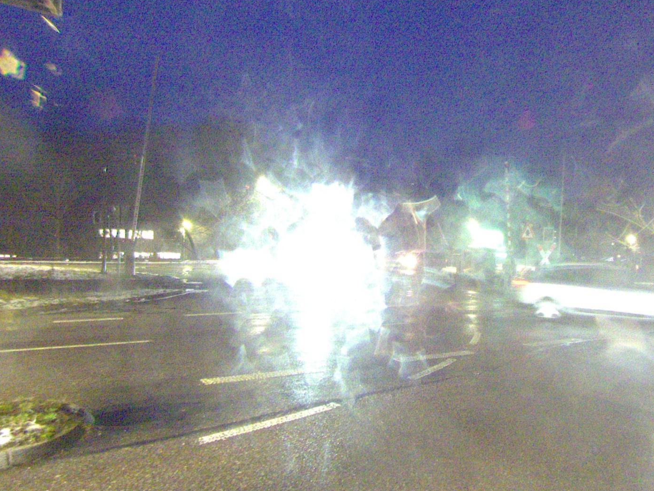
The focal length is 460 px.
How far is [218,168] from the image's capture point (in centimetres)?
4826

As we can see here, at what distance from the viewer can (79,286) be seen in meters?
17.7

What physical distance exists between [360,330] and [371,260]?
4187 cm

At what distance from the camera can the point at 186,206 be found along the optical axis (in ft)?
165

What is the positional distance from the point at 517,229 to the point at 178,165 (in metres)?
39.0

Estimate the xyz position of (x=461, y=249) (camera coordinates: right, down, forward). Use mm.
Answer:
(12853, 381, 44591)

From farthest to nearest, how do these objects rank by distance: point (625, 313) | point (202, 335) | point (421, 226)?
point (421, 226) → point (625, 313) → point (202, 335)

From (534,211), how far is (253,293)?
42.5 feet

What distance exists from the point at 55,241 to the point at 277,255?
73.4ft

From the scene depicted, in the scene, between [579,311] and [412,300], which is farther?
[412,300]

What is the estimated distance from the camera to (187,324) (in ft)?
32.8

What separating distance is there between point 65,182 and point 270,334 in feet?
144

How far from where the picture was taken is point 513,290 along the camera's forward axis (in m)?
12.7

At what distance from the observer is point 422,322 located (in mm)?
10834

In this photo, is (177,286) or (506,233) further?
(506,233)

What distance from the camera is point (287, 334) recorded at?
8.93 m

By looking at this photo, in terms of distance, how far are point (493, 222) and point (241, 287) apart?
39.7ft

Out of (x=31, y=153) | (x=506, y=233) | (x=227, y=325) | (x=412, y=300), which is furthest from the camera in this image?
(x=31, y=153)

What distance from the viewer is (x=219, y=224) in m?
53.5

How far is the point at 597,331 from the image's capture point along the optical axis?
11.5 m

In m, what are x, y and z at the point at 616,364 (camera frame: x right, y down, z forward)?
(6.98, 2.76, 11.21)

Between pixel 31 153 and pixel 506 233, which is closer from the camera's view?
pixel 506 233

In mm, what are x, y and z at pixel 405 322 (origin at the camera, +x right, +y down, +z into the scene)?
(1777, 1680, 10540)
